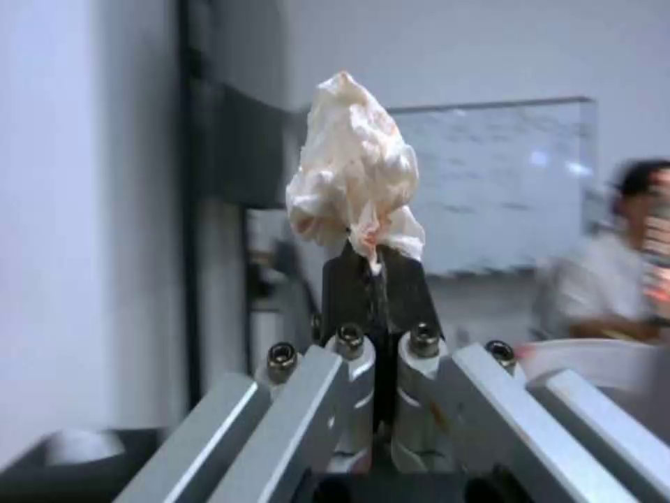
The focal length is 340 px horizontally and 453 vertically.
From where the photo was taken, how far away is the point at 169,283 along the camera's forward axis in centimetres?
74.6

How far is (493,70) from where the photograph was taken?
247.2 cm

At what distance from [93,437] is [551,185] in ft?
9.853

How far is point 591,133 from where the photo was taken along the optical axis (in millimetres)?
2601

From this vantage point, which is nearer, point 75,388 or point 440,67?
point 75,388

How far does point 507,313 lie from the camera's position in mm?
2831

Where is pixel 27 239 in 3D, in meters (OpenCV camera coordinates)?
(-0.547, -0.010, 0.602)

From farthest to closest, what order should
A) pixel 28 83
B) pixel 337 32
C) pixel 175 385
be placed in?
pixel 337 32 > pixel 175 385 > pixel 28 83

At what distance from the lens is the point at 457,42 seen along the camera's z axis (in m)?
2.463

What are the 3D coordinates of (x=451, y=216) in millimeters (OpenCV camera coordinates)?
(906, -180, 2649)

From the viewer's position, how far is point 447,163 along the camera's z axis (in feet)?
8.589

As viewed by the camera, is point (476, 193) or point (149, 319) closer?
point (149, 319)

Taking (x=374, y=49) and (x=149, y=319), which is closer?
(x=149, y=319)

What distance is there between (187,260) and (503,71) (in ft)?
8.352

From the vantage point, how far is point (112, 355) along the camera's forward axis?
1.997 ft

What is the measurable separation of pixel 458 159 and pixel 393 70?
2.348ft

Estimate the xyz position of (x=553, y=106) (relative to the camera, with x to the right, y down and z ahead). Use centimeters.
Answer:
(165.8, -80.5, 257.8)

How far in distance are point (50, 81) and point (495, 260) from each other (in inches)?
107.50

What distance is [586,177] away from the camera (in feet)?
8.614

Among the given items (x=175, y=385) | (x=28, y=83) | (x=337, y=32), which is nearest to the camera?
(x=28, y=83)

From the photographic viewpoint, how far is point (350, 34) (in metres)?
2.441

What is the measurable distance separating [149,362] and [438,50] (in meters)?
2.438

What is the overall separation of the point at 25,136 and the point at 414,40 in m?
2.373
